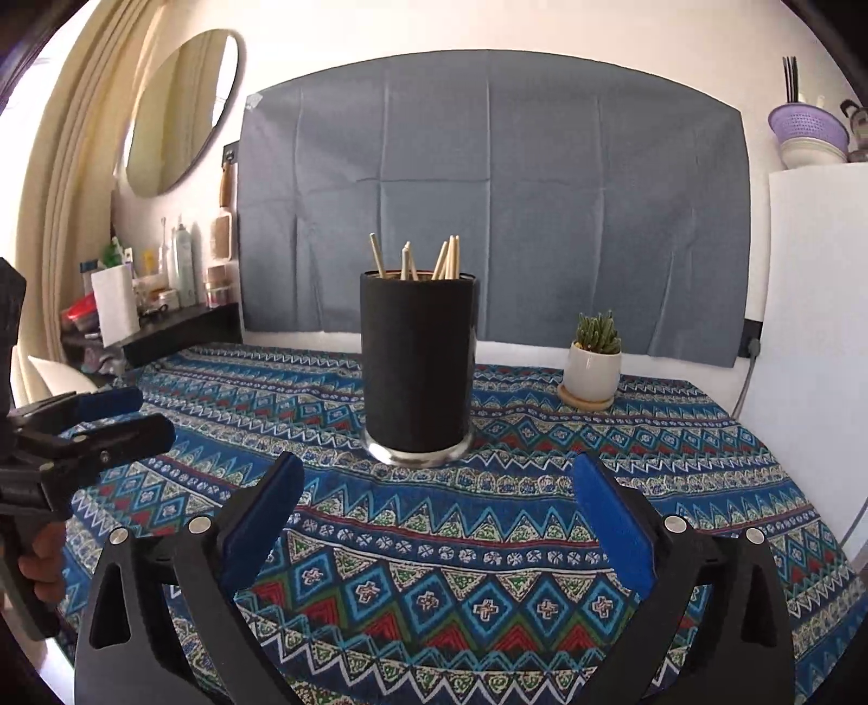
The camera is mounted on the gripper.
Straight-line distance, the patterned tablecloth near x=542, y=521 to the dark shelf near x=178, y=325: 71 cm.
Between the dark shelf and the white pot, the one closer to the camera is the white pot.
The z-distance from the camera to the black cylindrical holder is 27 cm.
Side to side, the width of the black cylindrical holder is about 10 cm.
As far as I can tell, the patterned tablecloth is 22 cm from the camera.
